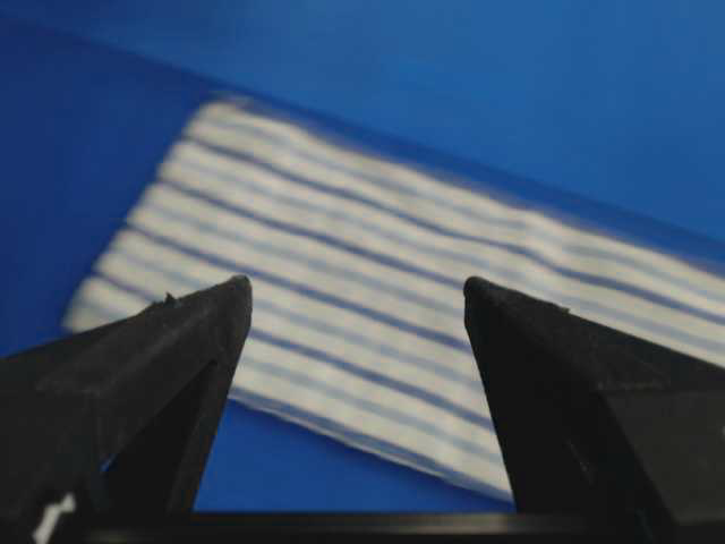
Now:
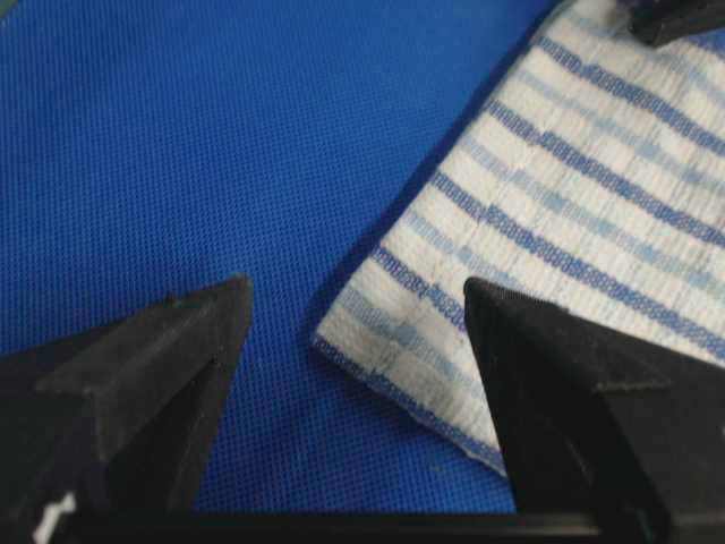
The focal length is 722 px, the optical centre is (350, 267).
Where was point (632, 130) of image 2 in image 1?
[253, 179]
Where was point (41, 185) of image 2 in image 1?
out of view
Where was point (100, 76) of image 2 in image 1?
out of view
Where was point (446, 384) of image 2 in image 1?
hidden
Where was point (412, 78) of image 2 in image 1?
[121, 170]
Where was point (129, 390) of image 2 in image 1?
on the gripper
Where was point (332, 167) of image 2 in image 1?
[76, 228]
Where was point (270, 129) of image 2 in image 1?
[36, 213]
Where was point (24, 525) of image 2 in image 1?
on the gripper
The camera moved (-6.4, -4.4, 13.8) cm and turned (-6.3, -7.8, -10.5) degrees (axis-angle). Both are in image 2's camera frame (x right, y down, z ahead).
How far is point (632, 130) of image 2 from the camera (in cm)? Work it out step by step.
Match in image 1: (253, 179)
Lens distortion: small
Corrected for the turn = (253, 179) rotated by (6.3, 7.8, 10.5) degrees = (376, 91)
Shift in x = 376 - 632 = -256 px
Pixels from centre = 376 - 350 = 26 px
Depth = (focal length × move right - pixels from centre × move ahead) / shift = (722 × (-6.4) - 26 × 13.8) / (-256) = (-4620.8 - 358.8) / (-256) = -4979.6 / (-256) = 19.5 cm
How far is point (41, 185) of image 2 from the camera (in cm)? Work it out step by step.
Match in image 1: out of view, so can't triangulate
Depth ≈ 18.8 cm
